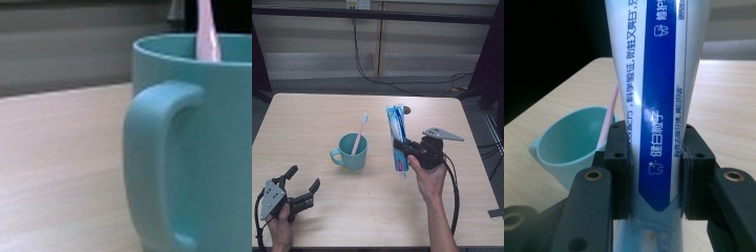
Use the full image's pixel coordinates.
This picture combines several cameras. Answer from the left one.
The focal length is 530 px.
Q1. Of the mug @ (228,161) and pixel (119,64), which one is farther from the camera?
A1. pixel (119,64)

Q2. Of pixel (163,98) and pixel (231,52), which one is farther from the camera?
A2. pixel (231,52)

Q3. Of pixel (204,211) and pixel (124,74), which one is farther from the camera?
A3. pixel (124,74)

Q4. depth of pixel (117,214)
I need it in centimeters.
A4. ~29.9 cm

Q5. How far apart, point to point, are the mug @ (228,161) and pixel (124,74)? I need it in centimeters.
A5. ~162.8 cm

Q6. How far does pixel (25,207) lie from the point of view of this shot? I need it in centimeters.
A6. ~30.2 cm

